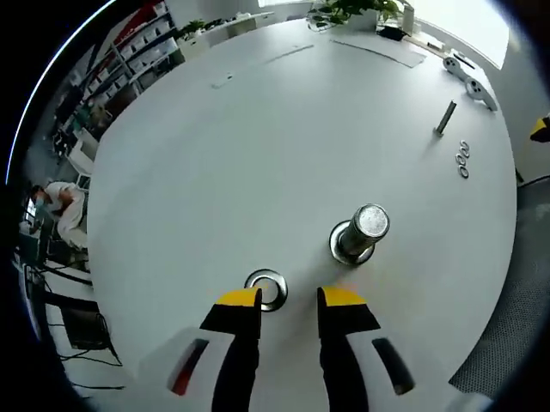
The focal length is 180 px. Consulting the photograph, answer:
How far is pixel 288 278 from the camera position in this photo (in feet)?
0.457

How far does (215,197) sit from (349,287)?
0.154 m

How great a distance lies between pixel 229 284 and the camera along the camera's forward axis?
0.471 ft

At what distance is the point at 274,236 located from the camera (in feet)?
0.509

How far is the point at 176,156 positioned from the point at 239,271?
192mm

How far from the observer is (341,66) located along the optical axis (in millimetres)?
263

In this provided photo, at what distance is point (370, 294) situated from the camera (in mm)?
123

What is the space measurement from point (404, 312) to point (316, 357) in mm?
82

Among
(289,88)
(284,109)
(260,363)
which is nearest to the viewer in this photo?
(260,363)

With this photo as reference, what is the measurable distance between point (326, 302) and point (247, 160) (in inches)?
6.43

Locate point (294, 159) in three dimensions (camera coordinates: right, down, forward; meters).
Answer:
(0.008, -0.051, 0.184)

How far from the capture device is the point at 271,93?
0.243m

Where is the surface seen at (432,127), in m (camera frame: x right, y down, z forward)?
(0.208, -0.116, 0.177)

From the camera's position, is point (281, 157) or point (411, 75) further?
point (411, 75)

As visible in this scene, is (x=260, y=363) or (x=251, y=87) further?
(x=251, y=87)

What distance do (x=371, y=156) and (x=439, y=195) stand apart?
8.8cm

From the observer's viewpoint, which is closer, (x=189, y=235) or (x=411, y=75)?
(x=189, y=235)

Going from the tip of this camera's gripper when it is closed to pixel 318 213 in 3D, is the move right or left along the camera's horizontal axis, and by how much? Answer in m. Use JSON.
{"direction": "right", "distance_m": 0.030}

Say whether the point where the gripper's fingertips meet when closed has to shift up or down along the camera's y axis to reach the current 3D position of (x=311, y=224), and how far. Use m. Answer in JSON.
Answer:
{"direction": "up", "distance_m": 0.037}

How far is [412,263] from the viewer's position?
125 millimetres

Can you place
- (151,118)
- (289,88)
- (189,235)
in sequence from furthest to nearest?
(151,118) → (289,88) → (189,235)

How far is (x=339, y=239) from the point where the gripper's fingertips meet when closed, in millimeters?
51

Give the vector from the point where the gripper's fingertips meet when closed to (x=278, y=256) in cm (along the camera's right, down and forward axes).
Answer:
(-0.5, -1.1, 2.3)

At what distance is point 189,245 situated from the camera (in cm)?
16.4

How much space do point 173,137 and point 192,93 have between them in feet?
0.497

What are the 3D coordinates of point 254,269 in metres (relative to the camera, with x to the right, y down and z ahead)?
(-0.027, 0.051, 0.146)

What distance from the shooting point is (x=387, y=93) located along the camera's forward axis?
0.703ft
